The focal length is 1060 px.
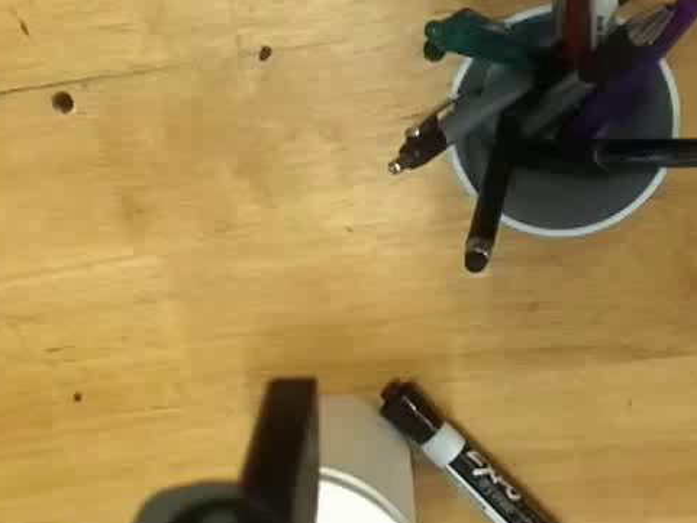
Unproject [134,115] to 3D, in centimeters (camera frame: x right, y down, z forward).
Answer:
(-9.1, -6.2, 46.0)

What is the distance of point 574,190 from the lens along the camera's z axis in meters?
0.38

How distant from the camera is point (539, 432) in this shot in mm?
473

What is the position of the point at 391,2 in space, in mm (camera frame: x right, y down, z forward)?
(18, -106, 434)

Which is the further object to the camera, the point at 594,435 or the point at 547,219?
the point at 594,435

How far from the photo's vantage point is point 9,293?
0.49 m

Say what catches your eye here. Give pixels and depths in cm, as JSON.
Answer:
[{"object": "black marker", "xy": [487, 488], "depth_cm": 46.5}]

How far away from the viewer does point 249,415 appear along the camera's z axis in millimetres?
488

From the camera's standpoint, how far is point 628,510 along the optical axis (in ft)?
1.56

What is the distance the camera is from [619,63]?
0.34m

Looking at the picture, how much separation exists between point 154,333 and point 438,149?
0.20m

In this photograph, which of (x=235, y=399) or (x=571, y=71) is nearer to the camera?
(x=571, y=71)

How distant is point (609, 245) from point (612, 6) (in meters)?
0.14

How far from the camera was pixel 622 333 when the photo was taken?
456mm

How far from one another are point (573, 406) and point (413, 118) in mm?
146

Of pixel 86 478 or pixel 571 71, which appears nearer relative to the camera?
pixel 571 71

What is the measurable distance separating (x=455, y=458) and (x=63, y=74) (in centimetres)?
23.6

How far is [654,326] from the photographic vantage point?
1.489 feet
